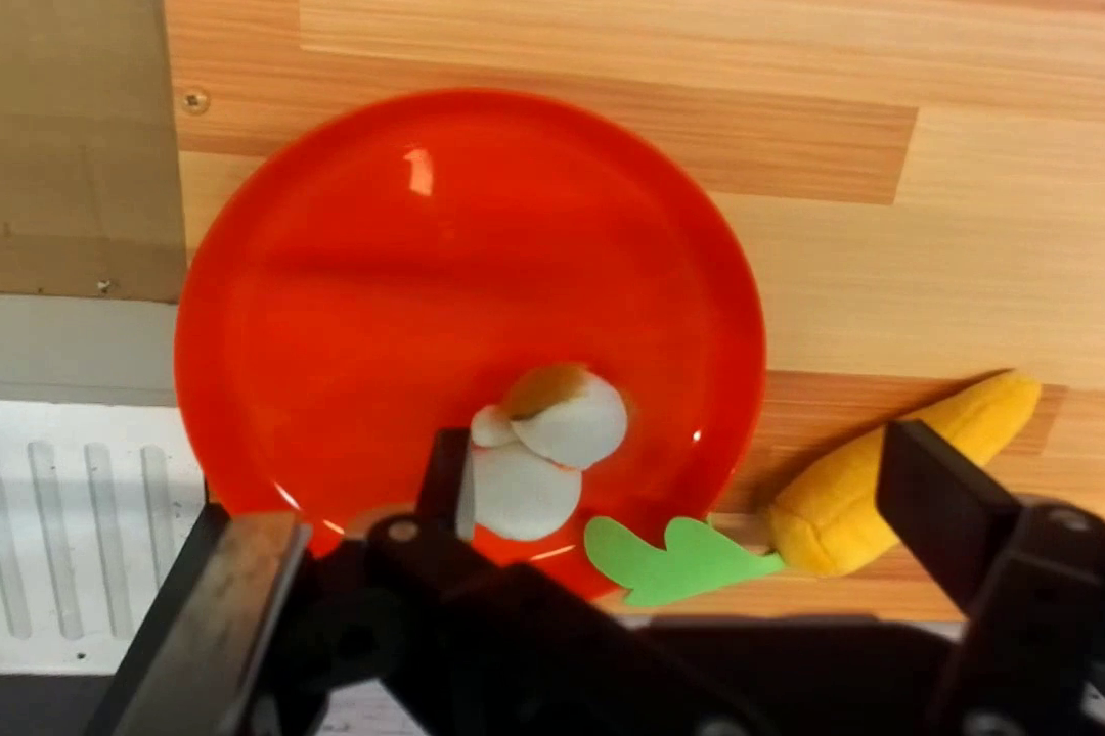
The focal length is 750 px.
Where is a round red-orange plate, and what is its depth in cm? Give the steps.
Location: (468, 241)
Edge pixels: (185, 286), (762, 379)
Size in pixels = sqrt((762 - 185)^2 + (379 - 286)^2) = 584 px
Actual size ≈ 18.0 cm
Distance from the camera = focal length * actual size / size in pixels = 750 * 18.0 / 584 = 23.1 cm
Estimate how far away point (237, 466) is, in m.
0.254
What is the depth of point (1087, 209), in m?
0.241
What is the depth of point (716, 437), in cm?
25.8
